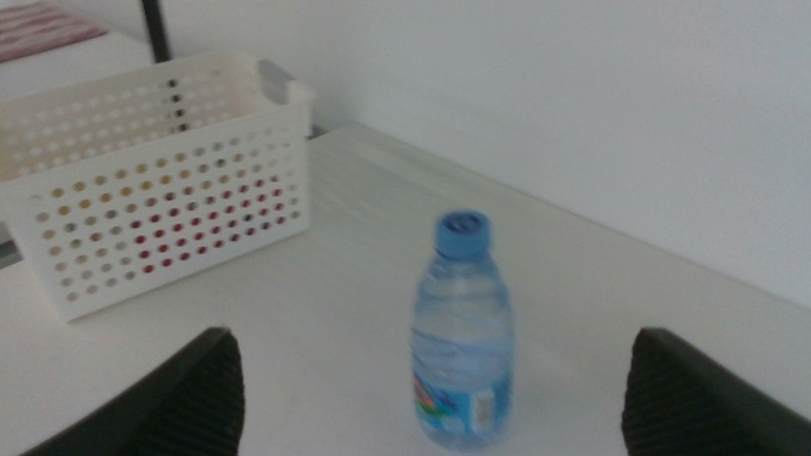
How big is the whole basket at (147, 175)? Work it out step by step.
True size ≈ 24.9 cm
Opposite edges: (3, 218), (304, 144)
Apparent size = √((304 - 3)² + (218 - 144)²) = 310 px
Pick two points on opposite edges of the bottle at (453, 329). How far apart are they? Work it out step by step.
True size ≈ 6.0 cm
Opposite edges: (412, 329), (514, 329)
Apparent size = 514 - 412 = 102 px
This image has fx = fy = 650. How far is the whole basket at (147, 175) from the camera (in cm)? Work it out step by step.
Depth = focal length × true size / apparent size = 650 × 24.9 / 310 = 52.2 cm
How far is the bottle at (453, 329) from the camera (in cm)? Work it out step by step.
Depth = focal length × true size / apparent size = 650 × 6.0 / 102 = 38.2 cm
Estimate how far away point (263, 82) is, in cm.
69.4
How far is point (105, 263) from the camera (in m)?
0.54
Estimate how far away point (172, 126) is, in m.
0.71
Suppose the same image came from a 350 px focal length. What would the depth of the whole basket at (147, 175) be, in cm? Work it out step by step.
Depth = focal length × true size / apparent size = 350 × 24.9 / 310 = 28.1 cm
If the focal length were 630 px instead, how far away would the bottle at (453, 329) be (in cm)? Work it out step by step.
Depth = focal length × true size / apparent size = 630 × 6.0 / 102 = 37.1 cm
